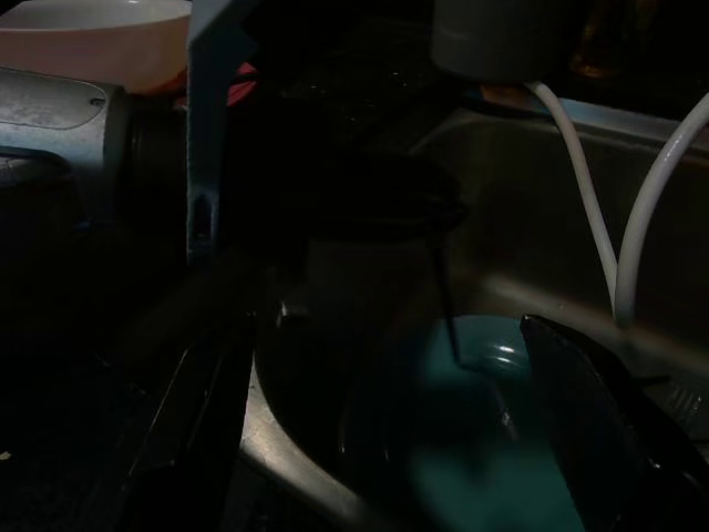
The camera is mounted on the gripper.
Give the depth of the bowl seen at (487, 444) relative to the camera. 13.4in.
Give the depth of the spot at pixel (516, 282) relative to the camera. 19.1in.
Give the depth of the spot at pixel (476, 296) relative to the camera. 19.3in.
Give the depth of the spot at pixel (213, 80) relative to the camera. 4.3in.
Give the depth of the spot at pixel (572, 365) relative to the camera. 3.4in.
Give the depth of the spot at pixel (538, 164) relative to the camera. 16.0in.
